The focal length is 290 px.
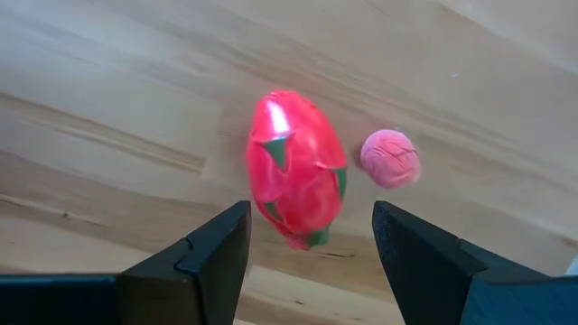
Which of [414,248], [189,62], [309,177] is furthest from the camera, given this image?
[189,62]

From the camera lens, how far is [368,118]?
6.22 inches

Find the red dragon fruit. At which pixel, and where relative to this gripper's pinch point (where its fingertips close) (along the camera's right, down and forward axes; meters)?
(296, 169), offset (-0.008, -0.017, 0.009)

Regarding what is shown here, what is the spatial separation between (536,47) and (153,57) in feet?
0.647

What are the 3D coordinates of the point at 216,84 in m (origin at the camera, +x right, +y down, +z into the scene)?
(-0.038, -0.041, 0.148)

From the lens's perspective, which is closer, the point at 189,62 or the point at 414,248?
the point at 414,248

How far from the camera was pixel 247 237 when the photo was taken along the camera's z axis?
0.098 m

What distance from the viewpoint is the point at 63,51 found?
138 millimetres

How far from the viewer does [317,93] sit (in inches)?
6.00

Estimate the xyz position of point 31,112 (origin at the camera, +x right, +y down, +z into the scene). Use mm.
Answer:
(-131, -27, 146)

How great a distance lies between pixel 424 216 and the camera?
0.178 m

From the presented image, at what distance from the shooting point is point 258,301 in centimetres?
18.8

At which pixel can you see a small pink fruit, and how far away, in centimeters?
(389, 158), 14.7 centimeters

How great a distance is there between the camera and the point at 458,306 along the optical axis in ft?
0.204

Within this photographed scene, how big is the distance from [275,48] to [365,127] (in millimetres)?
63

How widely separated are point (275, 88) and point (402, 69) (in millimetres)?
67

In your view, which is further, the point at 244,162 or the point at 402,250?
the point at 244,162

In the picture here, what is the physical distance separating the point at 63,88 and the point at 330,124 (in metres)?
0.136

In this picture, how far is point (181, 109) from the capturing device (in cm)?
15.0
